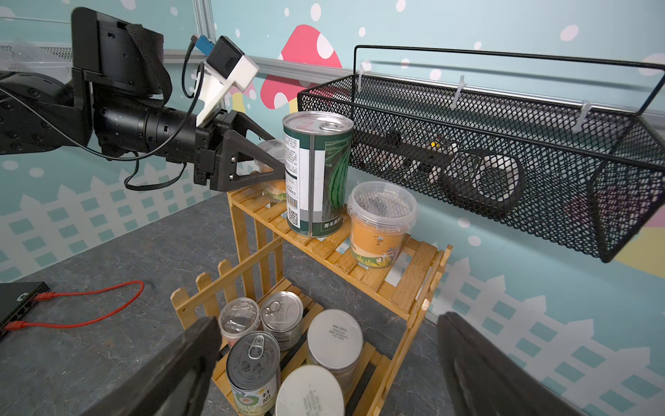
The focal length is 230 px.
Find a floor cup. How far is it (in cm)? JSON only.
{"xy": [382, 207], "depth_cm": 23.3}
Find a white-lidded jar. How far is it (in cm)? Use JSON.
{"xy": [310, 392], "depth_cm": 29.4}
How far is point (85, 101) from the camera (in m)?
0.225
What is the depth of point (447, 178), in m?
0.281
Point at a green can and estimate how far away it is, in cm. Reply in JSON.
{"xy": [317, 132], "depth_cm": 22.0}
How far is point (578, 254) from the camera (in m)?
0.353
